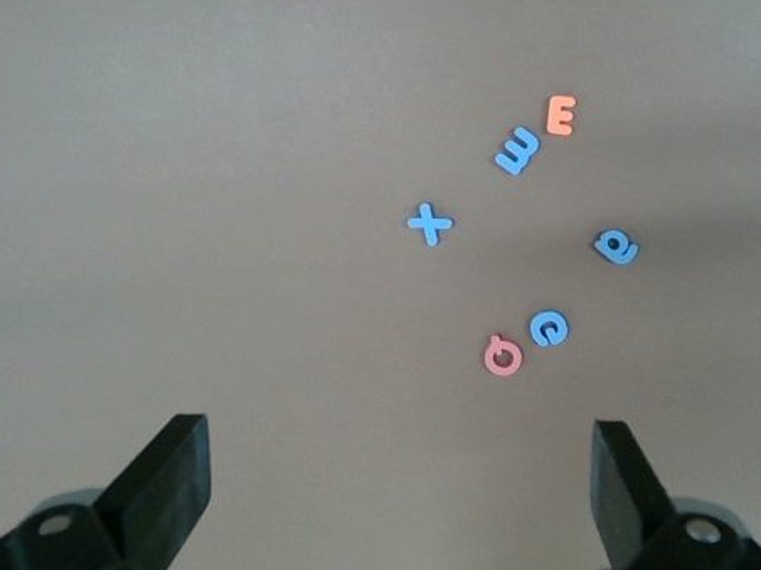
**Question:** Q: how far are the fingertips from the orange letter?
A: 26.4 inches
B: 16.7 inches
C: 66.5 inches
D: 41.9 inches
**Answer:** B

